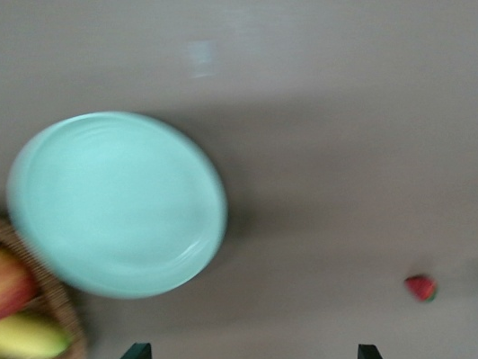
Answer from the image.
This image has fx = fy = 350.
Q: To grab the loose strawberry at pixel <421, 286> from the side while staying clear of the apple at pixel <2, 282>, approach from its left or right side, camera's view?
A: right
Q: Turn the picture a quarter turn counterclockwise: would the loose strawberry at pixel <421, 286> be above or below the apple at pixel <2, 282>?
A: above
